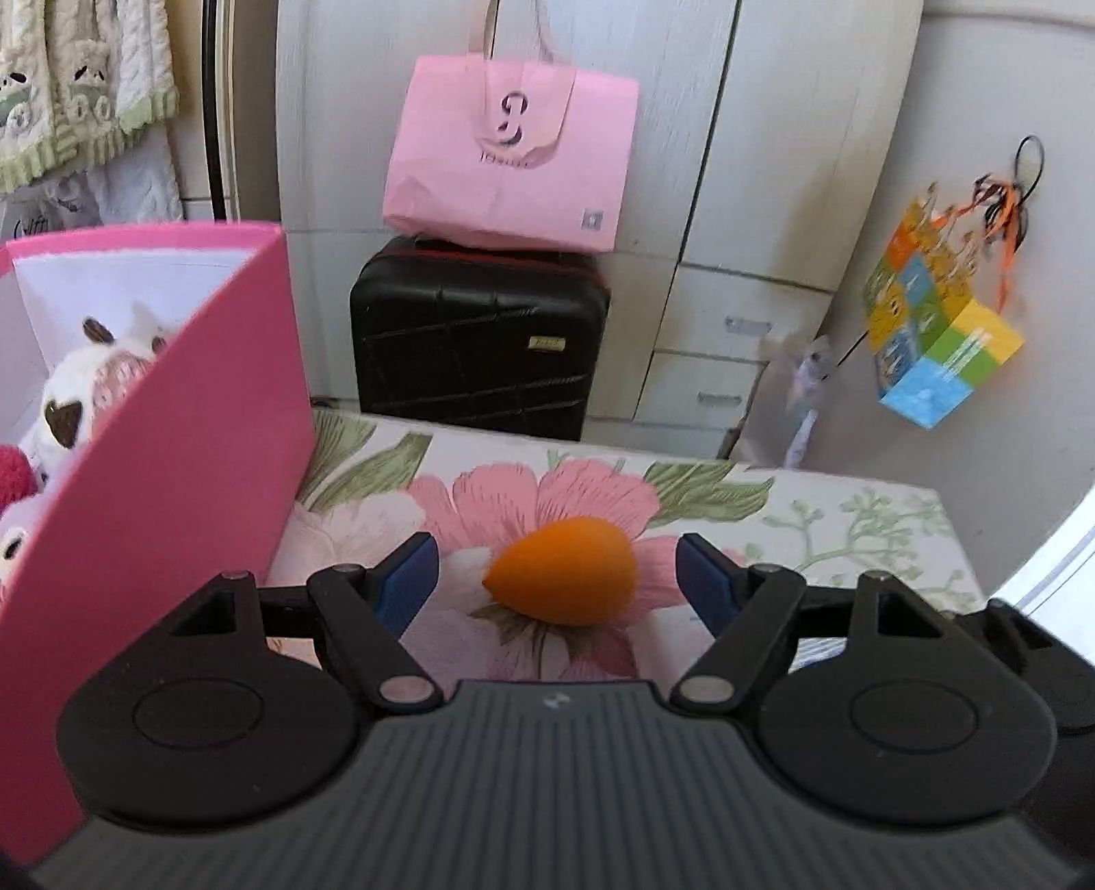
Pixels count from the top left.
Operator: Suppose two copies of the floral cloth at column 378, row 483 slid sideways at the same speed in opposite directions. Which way, left or right, is the one that exits the photo first going?
Robot: left
Operator: If each had a box made to fit it snugly and you swapped their boxes, which would not fit in its new box, the pink paper bag at column 507, row 155 or the orange sponge?
Robot: the pink paper bag
Operator: Would the claim that the orange sponge is smaller than the pink paper bag at column 507, row 155 be incorrect for the real objects?
Robot: no
Operator: Where would you grab the pink box at column 184, row 489, its left or right side, to pull it in toward the middle of the image?
Robot: right
Operator: When the pink box at column 184, row 489 is dragged toward the photo's centre, which side of it trails, right or left?
Robot: left
